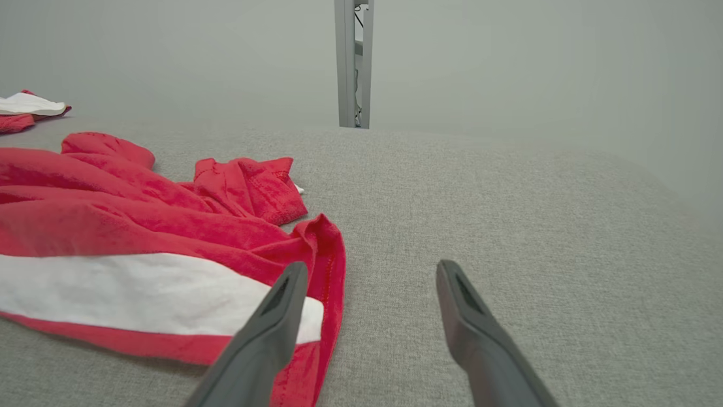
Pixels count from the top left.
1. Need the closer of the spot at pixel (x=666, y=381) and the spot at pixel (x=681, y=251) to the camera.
The spot at pixel (x=666, y=381)
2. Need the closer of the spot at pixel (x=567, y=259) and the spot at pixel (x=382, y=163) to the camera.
The spot at pixel (x=567, y=259)
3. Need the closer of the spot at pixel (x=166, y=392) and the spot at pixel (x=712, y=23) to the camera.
The spot at pixel (x=166, y=392)
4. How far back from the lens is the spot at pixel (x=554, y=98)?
64.9 centimeters
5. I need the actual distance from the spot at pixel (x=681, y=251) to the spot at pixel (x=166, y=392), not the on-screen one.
35.6 centimeters
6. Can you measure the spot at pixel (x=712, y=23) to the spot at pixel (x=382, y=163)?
67.9 centimeters
